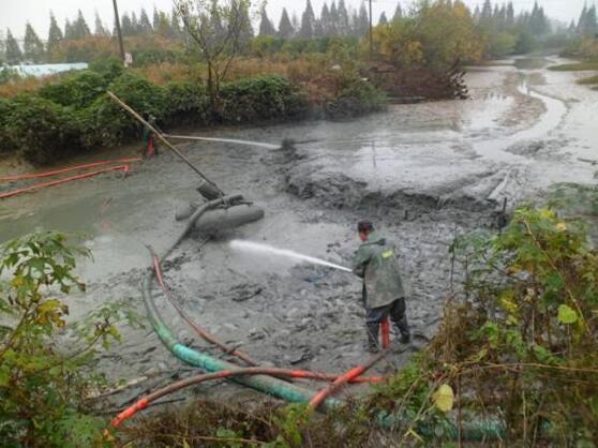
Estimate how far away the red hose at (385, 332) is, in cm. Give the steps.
Edge pixels: (384, 317), (385, 348)
Physical size: about 34.0 cm
Apparent size = sqrt((385 - 384)^2 + (348 - 317)^2) = 31 px
Focal length: about 480 px
Depth = focal length * physical size / apparent size = 480 * 34.0 / 31 = 526.5 cm
